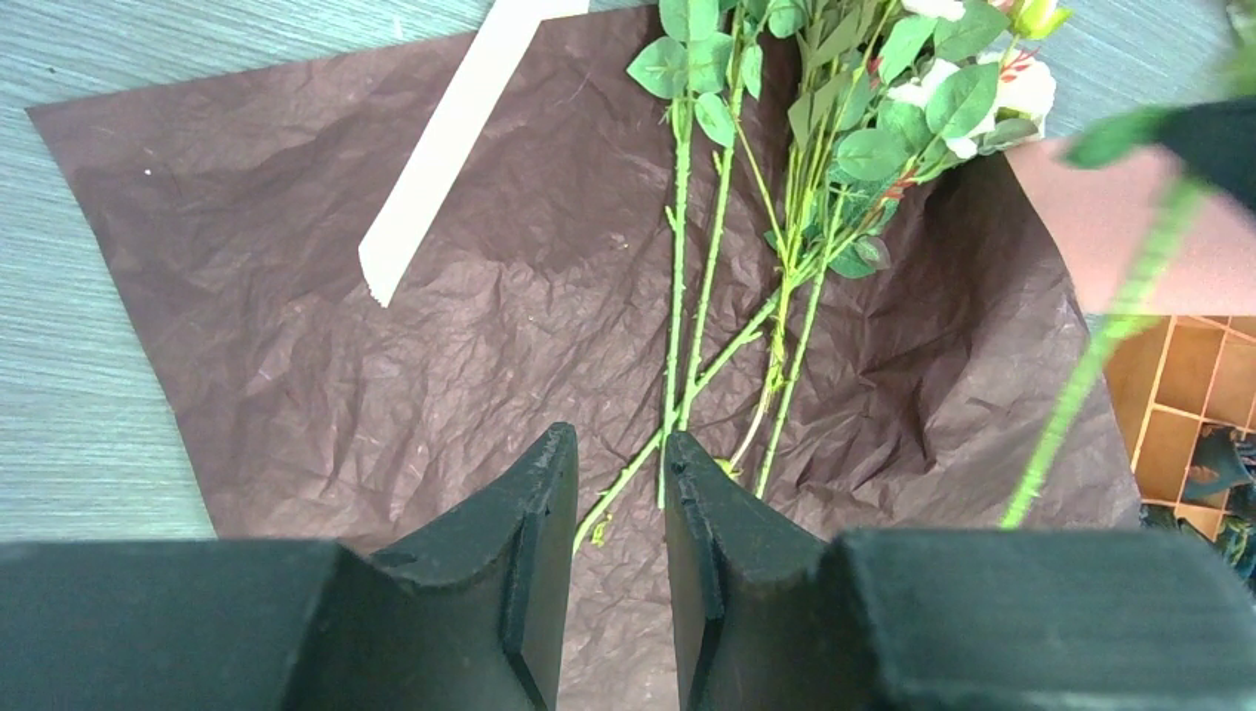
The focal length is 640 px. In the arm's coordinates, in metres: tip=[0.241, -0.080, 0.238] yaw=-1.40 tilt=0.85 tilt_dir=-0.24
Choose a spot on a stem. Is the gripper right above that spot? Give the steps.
Stem: pixel (1179, 206)
Spot straight below the gripper: (455, 351)
Error right in the image ≈ 0.349 m
Error up in the image ≈ 0.078 m
Image right, in the arm's axes = (cos(yaw), sin(yaw)) = (cos(-1.40), sin(-1.40)) = (0.170, -0.985)
Image up, in the arm's axes = (-sin(yaw), cos(yaw)) = (0.985, 0.170)
Move = error right · image right + error up · image up = 0.349 · (0.170, -0.985) + 0.078 · (0.985, 0.170) = (0.136, -0.331) m
Goal = tip + move = (0.241, -0.080) + (0.136, -0.331) = (0.377, -0.411) m
Distance to move = √(0.136² + (-0.331)²) = 0.358 m
Lined up (within 0.02 m)? 0.358 ≥ 0.02, so no
